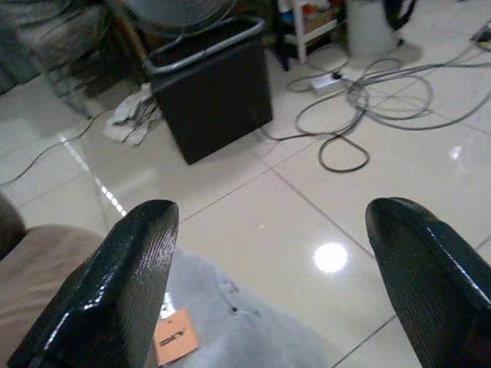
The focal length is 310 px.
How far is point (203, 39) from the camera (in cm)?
101.4
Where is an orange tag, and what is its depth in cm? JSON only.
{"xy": [174, 337], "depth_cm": 33.3}
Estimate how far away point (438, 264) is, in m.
0.07
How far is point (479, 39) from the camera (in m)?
1.23
